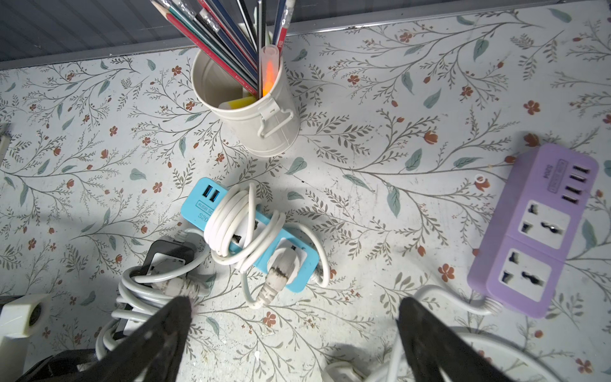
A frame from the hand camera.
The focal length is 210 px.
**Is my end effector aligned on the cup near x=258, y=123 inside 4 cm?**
No.

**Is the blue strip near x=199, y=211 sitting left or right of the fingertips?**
Left.

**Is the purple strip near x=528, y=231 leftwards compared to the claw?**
No.

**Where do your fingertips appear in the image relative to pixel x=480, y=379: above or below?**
Above.

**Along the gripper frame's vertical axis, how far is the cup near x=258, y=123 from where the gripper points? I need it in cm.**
Up by 4.6 cm.

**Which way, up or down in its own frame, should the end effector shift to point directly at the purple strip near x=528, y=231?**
Down.

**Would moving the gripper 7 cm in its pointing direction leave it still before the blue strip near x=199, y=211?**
Yes.

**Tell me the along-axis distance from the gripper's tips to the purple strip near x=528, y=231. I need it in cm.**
Around 10.7 cm.

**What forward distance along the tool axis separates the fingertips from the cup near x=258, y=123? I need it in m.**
Around 0.156 m.

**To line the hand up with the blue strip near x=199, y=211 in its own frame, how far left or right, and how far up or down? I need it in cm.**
Left by 10.8 cm / down by 3.8 cm.

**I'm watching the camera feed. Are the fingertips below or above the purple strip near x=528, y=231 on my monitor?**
Below.

